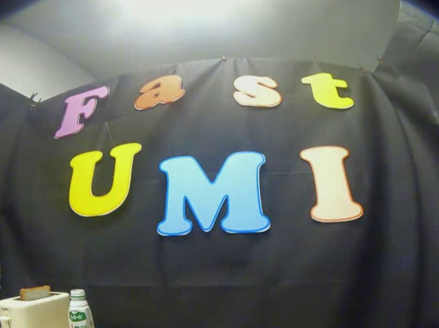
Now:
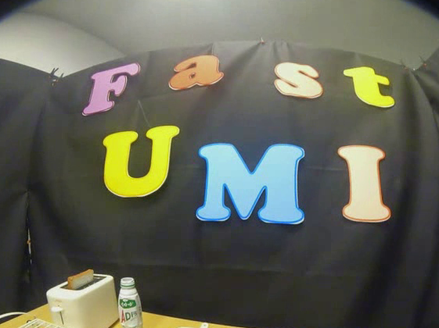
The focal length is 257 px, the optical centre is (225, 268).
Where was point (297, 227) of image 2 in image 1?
[264, 235]
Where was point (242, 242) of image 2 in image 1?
[206, 256]
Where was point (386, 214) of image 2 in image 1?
[357, 211]
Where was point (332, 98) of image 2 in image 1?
[291, 105]
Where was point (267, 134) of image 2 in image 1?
[227, 144]
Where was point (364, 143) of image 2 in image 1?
[326, 144]
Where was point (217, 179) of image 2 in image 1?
[178, 192]
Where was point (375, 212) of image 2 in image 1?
[345, 211]
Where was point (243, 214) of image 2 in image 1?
[205, 226]
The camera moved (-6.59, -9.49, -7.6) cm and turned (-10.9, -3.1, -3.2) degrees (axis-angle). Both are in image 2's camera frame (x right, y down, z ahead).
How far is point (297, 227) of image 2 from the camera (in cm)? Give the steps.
Same point in image 1: (264, 235)
Lens distortion: too large to triangulate
Estimated depth ≈ 77.5 cm
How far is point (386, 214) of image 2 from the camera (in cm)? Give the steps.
Same point in image 1: (357, 211)
Lens distortion: too large to triangulate
Estimated depth ≈ 70.6 cm
